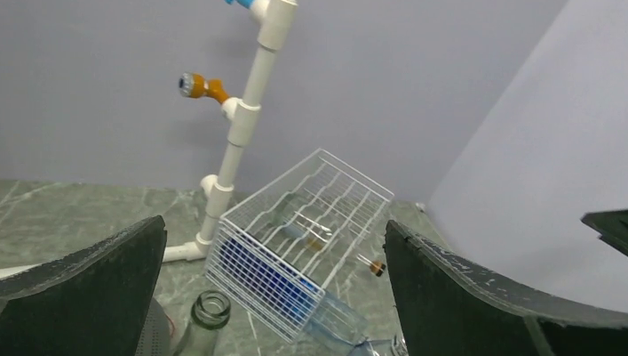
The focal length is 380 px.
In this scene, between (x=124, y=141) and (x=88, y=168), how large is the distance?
94 mm

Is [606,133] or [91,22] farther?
[606,133]

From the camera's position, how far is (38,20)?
56.3 centimetres

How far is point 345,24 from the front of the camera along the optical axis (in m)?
0.75

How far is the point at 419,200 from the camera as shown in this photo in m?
1.18

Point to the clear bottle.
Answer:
(212, 310)

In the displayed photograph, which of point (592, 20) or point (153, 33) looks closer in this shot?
point (153, 33)

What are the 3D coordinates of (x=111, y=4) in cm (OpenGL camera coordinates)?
(-32.2, 27.6, -58.7)

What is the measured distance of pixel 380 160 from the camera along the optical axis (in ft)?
3.35

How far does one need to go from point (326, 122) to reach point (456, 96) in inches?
13.23

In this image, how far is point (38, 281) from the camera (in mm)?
78

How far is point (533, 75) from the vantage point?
0.94 metres

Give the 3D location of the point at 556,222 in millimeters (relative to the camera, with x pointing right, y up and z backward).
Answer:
(527, -96, -864)

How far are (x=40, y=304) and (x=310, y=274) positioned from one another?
2.399ft

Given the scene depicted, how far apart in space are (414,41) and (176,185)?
23.60 inches

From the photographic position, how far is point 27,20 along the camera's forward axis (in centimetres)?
55.8

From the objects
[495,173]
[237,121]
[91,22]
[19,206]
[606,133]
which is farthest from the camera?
[495,173]

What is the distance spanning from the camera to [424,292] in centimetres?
10.9
